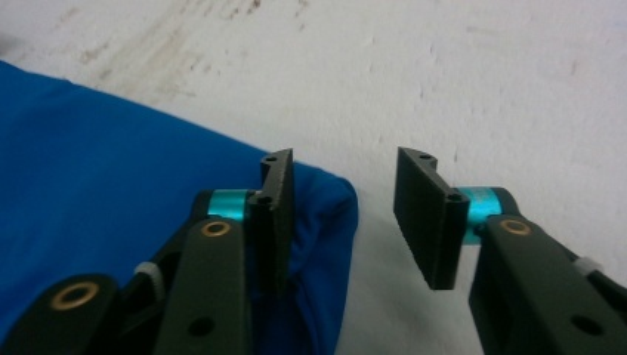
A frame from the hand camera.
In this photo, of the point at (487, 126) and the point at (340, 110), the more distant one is the point at (340, 110).
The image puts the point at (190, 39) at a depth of 7.8 inches.
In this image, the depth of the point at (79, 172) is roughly 6.6 inches.
